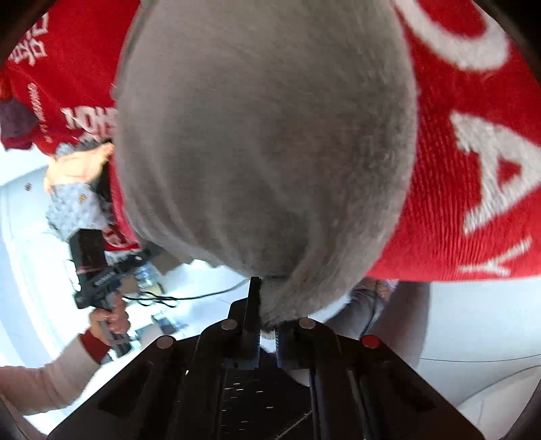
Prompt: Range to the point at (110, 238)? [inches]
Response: 38.5 in.

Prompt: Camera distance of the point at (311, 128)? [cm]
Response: 6.3 cm.

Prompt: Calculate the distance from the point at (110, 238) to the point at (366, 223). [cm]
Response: 131.8 cm.

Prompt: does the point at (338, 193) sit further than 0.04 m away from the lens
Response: Yes.

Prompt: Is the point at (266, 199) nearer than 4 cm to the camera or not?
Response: No.

